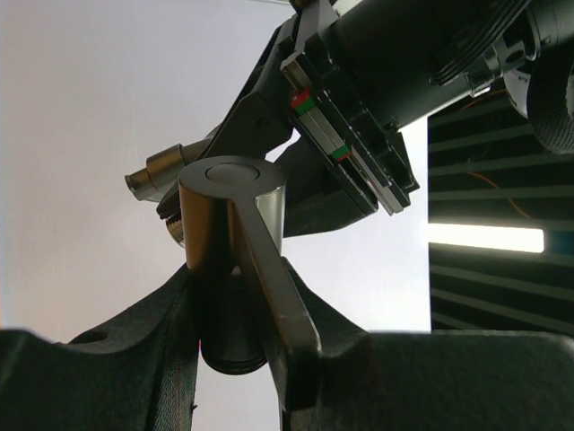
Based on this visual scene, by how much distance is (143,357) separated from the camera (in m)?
0.059

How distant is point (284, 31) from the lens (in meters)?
0.182

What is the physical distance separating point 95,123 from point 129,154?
8.0 cm

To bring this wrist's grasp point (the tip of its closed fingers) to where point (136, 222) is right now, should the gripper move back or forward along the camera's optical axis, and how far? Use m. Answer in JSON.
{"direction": "forward", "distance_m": 0.556}

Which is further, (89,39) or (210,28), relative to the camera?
(210,28)

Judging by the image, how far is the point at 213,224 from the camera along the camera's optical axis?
3.84 inches

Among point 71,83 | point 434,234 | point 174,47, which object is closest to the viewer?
point 71,83

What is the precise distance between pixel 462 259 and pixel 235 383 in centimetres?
183.6

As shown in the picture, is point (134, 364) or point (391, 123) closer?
point (134, 364)

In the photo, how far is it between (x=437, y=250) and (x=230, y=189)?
2511mm

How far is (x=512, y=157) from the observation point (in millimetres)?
2009

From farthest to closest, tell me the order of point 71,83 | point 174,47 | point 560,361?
point 174,47, point 71,83, point 560,361

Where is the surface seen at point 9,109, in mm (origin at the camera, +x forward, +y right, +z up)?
(610, -469, 178)

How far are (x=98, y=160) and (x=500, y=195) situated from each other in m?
2.008

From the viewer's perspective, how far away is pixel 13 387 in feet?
0.105

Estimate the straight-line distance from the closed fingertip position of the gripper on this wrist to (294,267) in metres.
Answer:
0.694

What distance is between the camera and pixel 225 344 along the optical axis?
0.374ft

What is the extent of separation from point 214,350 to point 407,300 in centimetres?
91.3

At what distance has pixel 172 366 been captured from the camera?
7.8 cm

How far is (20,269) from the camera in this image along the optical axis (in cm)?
62.4

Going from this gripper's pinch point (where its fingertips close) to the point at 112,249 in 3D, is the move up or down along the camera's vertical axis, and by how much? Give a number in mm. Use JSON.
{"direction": "down", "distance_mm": 44}

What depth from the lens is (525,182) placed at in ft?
6.426

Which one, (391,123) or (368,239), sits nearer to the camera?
(391,123)

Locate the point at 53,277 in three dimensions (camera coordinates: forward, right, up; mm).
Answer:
(646, -412, -110)

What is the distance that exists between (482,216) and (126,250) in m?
1.999

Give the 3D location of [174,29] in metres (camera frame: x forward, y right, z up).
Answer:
(0.720, -0.216, 0.357)

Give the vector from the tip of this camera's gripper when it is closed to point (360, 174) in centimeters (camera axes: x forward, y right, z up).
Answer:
(1.0, 4.8, 3.5)
